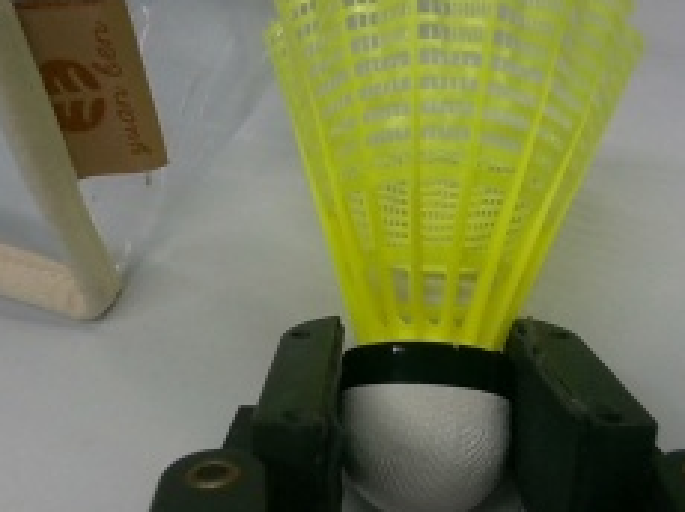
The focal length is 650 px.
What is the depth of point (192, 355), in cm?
12.7
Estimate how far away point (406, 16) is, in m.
0.078
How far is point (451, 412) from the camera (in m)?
0.080
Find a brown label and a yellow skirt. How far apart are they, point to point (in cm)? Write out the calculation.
Brown label: at (87, 87), depth ≈ 11.1 cm
Yellow skirt: at (454, 156), depth ≈ 7.9 cm
Difference across the image ≈ 6.2 cm
Depth difference = 11.1 - 7.9 = 3.2 cm
Distance = sqrt(difference across the image^2 + depth difference^2) = sqrt(6.2^2 + 3.2^2) = 7.0 cm
